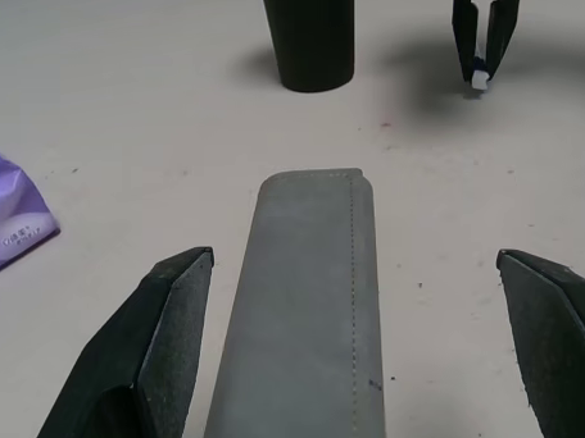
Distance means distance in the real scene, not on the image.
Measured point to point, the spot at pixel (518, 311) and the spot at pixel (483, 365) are 0.090 meters apart.
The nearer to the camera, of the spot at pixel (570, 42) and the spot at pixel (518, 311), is the spot at pixel (518, 311).
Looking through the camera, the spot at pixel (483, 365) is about 0.187 meters away.
